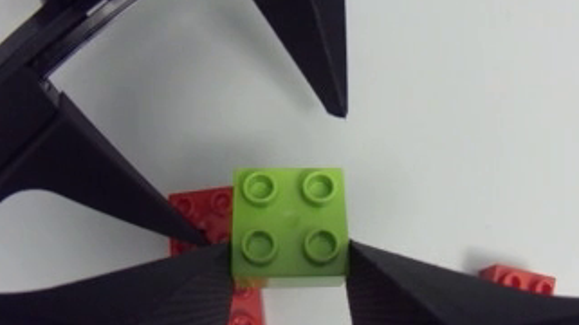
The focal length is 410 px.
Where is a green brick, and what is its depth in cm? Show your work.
Position in the image: (289, 210)
Endpoints: (289, 168), (289, 284)
Size in the image = 284 − 168 = 116 px
Real size ≈ 3.2 cm
Distance = focal length × real size / size in the image = 410 × 3.2 / 116 = 11.3 cm
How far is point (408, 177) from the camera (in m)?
0.187
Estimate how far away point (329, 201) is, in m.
0.109
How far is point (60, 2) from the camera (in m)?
0.093
